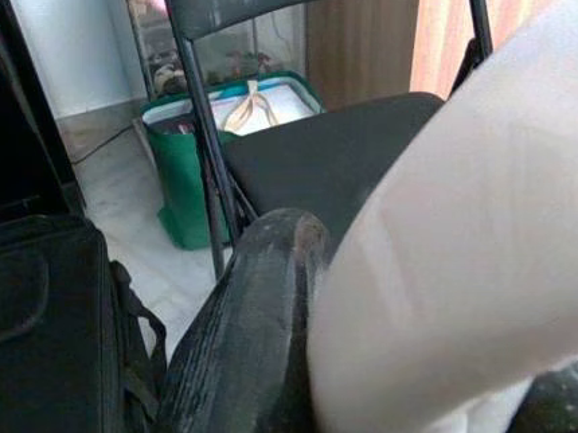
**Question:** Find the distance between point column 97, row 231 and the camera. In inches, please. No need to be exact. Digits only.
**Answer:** 35

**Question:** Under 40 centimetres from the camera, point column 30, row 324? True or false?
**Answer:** False

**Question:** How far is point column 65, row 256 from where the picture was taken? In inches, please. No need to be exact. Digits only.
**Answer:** 34

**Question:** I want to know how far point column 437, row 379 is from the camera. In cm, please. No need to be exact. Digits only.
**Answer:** 6

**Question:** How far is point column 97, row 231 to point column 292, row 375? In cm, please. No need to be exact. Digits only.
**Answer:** 88

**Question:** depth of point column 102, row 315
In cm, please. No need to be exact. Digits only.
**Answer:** 77

